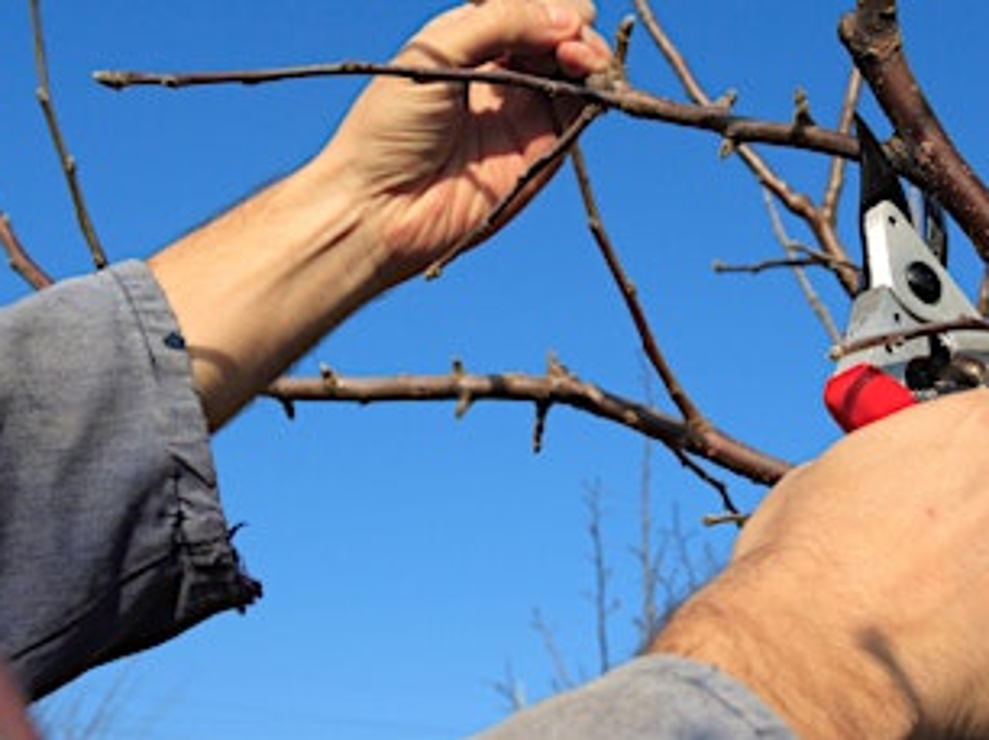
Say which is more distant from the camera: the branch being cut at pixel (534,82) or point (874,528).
the branch being cut at pixel (534,82)
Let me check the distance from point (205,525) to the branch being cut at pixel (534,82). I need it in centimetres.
23.1 cm
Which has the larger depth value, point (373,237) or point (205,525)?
point (373,237)
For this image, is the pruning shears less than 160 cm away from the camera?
yes
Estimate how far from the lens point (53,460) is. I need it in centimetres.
104.6 cm
